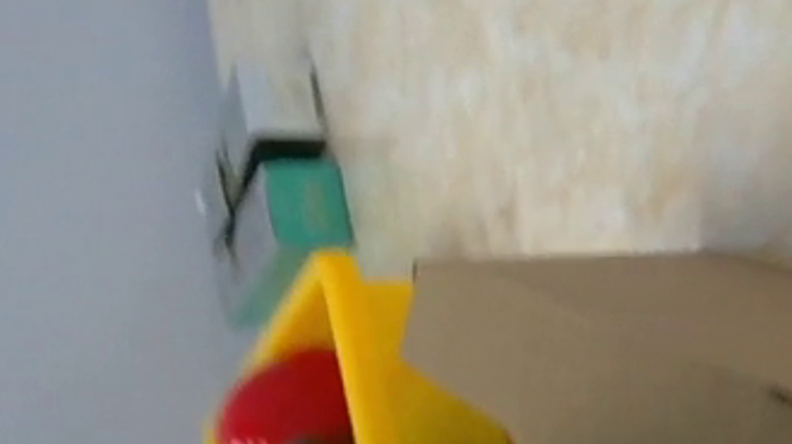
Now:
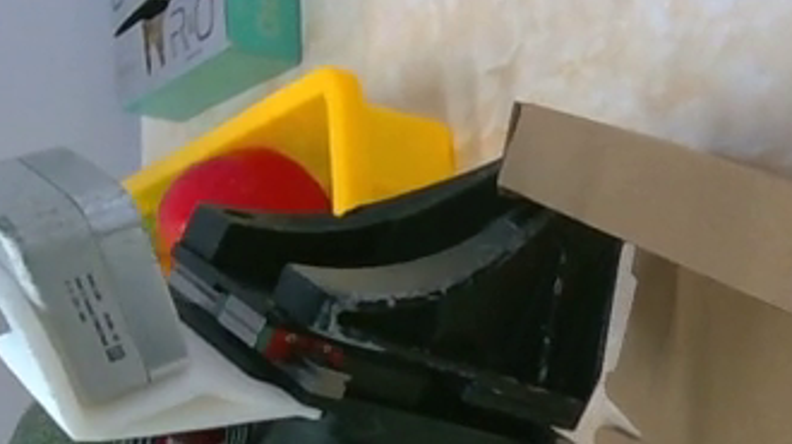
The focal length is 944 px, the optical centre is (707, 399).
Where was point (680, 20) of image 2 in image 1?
[648, 106]
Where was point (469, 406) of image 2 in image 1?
moved
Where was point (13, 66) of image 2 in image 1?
[148, 306]
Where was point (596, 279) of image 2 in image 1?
moved
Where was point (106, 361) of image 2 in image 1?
moved
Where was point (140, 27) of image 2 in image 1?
[225, 246]
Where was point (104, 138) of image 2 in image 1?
[237, 352]
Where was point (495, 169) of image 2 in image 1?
moved
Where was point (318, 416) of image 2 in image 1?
out of view
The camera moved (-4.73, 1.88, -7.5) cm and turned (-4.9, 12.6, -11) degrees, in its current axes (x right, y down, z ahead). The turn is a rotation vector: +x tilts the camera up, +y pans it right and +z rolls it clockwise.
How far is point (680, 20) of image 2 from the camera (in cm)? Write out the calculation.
Same point in image 1: (648, 106)
Lens distortion: small
Corrected for the turn = (648, 106) rotated by (4.9, -12.6, 11) degrees = (499, -23)
Shift in x = 499 − 680 = -181 px
Pixels from centre = 499 − 707 = -208 px
Depth = (focal length × move right − pixels from centre × move ahead) ÷ shift = (944 × (-4.73) − (-208) × (-7.5)) ÷ (-181) = (-4465.12 − 1560) ÷ (-181) = -6025.12 ÷ (-181) = 33.3 cm
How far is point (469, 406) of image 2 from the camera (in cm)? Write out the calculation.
Same point in image 1: it moved, so can't triangulate
Depth ≈ 26.1 cm
